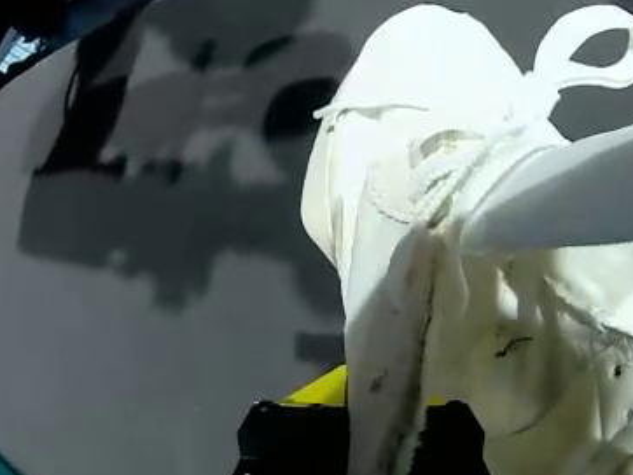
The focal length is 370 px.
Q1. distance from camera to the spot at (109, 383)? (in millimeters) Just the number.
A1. 266

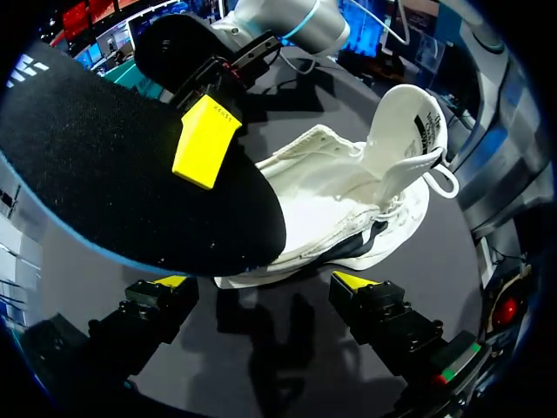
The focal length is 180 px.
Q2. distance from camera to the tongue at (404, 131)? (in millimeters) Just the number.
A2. 90

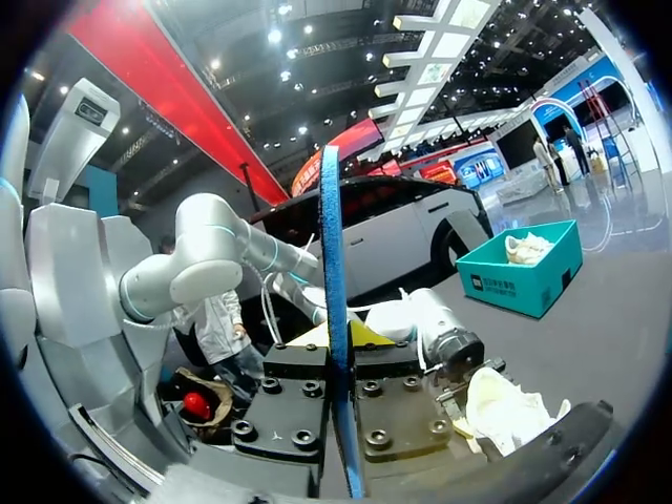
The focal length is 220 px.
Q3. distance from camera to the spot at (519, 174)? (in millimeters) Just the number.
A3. 4762

